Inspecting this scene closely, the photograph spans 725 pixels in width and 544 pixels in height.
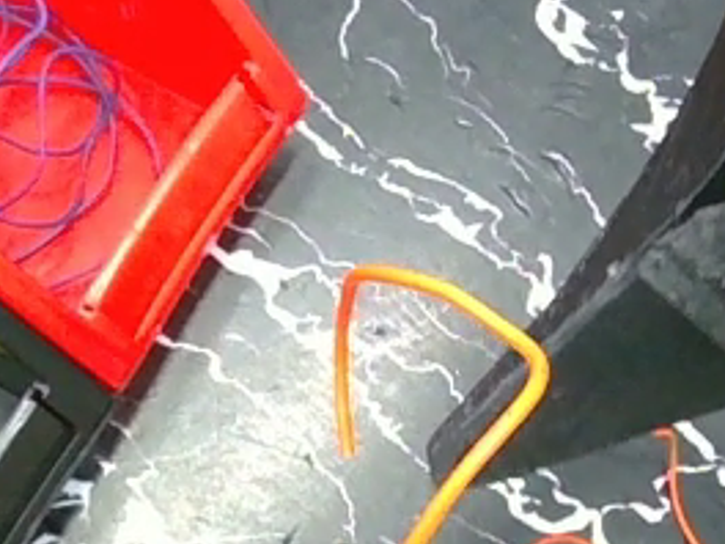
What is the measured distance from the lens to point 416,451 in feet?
1.31

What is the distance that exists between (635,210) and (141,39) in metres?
0.25

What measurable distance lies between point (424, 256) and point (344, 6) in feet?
0.33

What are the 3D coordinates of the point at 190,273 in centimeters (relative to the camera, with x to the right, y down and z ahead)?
(-5.4, 0.1, 38.2)

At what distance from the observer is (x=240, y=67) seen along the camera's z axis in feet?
1.28

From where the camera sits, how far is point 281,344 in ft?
1.34

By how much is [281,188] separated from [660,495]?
171 millimetres

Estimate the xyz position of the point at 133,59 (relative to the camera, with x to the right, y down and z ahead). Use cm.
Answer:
(-7.9, -7.2, 42.7)

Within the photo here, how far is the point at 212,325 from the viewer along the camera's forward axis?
40.9cm

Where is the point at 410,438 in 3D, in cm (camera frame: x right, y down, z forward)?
(1.7, 5.7, 40.2)

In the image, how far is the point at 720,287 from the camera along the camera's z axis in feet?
0.67

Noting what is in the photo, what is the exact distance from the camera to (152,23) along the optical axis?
0.40 m

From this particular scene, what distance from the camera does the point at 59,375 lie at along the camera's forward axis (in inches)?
13.73

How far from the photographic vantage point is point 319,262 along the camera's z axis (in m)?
0.42

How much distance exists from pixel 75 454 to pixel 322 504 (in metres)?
0.08

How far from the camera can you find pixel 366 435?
400 millimetres
